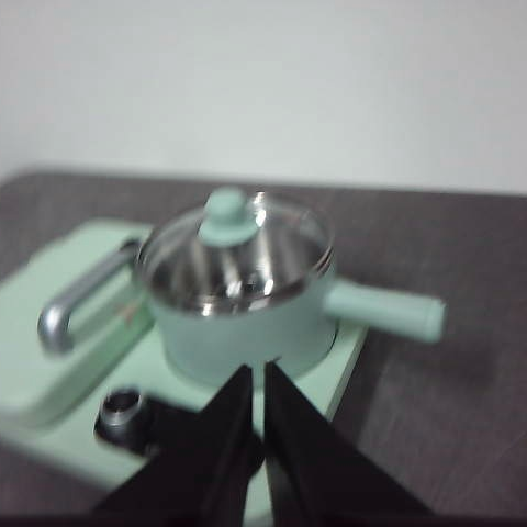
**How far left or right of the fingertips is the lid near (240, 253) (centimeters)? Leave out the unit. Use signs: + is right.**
-1.1

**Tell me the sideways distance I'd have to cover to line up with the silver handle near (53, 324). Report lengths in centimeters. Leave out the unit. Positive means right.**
-15.7

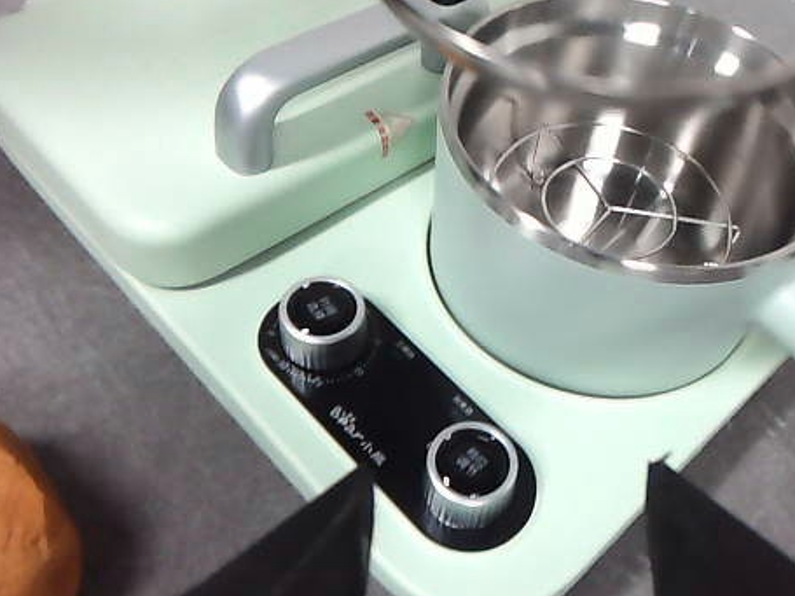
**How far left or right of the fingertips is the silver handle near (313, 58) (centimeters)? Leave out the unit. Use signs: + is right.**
-7.8

